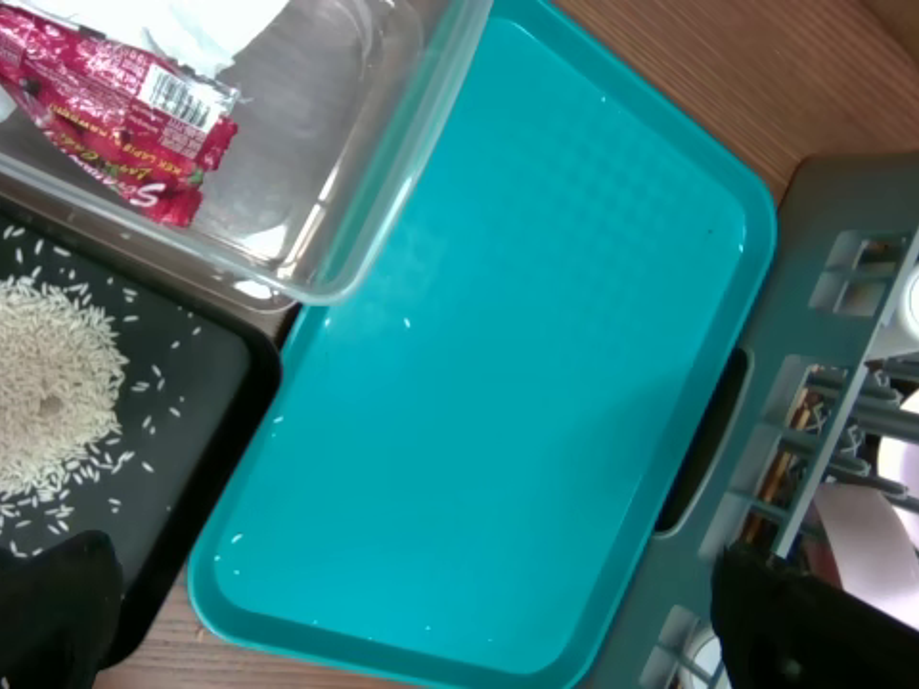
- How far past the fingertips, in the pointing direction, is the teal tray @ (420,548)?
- 231 mm
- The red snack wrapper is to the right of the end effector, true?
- no
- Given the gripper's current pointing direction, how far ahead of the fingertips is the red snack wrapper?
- 216 mm
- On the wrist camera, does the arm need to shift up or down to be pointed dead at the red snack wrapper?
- up
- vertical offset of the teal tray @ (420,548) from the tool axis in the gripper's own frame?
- down by 220 mm
